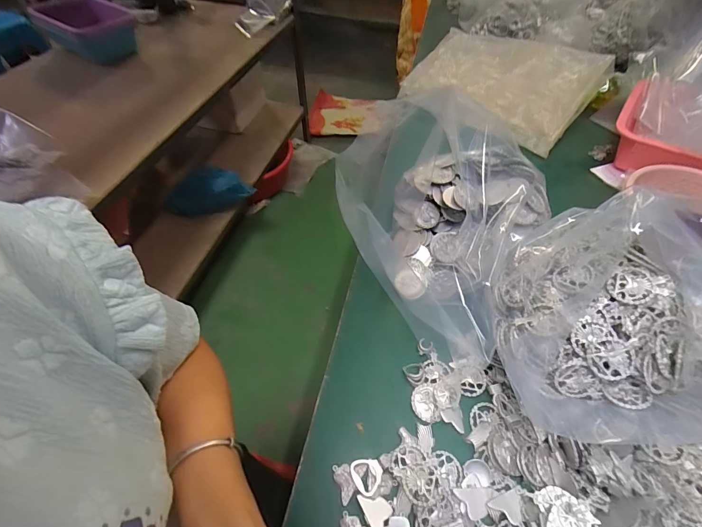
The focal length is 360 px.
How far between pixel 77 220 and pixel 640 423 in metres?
0.47

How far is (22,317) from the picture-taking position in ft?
0.59

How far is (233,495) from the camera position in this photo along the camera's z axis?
26.1cm

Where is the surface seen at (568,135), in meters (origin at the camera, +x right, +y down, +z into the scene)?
(0.437, -0.256, 0.700)

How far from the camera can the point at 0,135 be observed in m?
0.77

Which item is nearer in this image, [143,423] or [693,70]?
[143,423]

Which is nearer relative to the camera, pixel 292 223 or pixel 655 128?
pixel 655 128

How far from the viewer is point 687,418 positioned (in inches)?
11.94

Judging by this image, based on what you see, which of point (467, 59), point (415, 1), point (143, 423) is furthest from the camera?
point (415, 1)

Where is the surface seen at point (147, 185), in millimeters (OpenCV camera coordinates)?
(-730, -281, 1292)

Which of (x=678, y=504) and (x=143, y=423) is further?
(x=678, y=504)

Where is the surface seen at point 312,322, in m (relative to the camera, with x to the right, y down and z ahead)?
(-0.129, 0.200, 1.218)

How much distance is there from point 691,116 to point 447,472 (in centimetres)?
63.0

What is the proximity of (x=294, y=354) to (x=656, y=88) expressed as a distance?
1.08 metres

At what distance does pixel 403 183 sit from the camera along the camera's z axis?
480 mm

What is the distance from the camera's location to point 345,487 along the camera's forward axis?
31.6cm

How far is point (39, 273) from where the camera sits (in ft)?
0.64

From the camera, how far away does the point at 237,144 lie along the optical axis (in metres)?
1.47

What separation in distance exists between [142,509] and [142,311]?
117 mm

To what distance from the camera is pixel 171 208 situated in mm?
1271

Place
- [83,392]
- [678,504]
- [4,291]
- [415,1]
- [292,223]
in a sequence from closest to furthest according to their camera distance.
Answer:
[4,291], [83,392], [678,504], [415,1], [292,223]

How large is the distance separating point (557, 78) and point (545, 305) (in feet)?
1.79

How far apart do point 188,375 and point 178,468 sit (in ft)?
0.28
